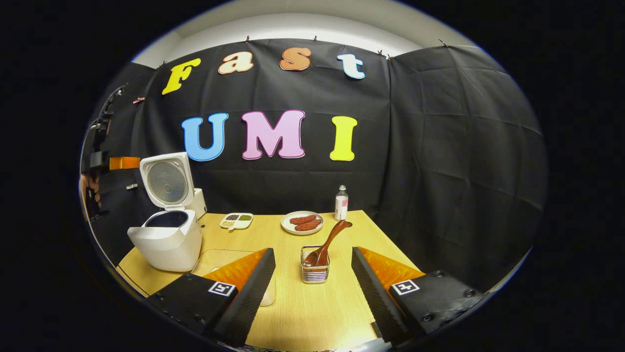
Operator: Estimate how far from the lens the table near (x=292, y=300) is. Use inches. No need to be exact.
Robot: 11 in
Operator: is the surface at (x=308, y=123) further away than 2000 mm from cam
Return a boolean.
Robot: False
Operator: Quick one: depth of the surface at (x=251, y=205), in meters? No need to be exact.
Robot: 0.90 m
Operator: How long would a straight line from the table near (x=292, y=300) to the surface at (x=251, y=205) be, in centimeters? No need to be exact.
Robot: 70 cm
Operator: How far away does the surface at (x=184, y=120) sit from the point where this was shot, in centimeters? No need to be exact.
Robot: 68 cm
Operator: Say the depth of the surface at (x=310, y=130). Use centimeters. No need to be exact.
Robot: 89 cm
